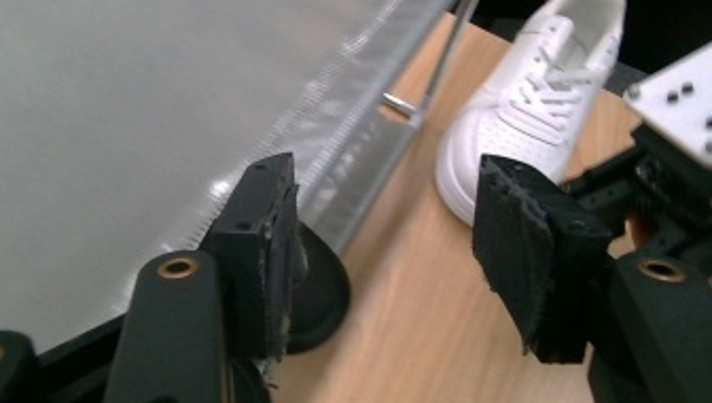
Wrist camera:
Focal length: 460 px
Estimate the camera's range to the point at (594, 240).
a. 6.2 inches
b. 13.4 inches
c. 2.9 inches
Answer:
c
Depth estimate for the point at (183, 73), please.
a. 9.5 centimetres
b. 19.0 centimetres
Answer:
b
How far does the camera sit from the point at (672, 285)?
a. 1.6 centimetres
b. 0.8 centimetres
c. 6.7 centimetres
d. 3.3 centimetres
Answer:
c
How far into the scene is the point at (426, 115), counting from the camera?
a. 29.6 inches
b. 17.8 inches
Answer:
b
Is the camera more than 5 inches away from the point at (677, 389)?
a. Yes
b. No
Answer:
b
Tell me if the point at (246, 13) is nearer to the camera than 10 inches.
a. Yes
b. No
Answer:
a
